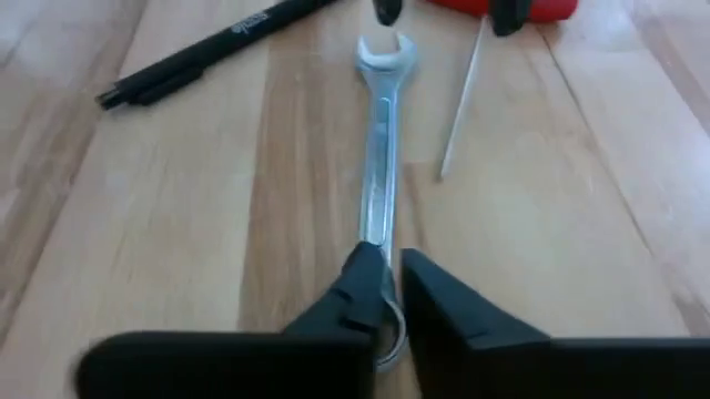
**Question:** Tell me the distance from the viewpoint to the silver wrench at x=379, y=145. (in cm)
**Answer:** Approx. 10.4cm

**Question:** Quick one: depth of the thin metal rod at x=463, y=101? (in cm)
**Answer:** Approx. 11.0cm

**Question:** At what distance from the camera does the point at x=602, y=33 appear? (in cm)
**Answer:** Approx. 12.2cm

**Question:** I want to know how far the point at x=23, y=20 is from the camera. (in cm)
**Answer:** Approx. 13.9cm

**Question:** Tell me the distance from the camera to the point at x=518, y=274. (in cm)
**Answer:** Approx. 8.9cm

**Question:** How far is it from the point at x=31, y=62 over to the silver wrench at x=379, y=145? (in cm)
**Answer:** Approx. 12.3cm

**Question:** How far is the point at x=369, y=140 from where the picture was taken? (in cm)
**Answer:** Approx. 10.5cm

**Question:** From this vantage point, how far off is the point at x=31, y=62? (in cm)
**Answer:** Approx. 12.1cm

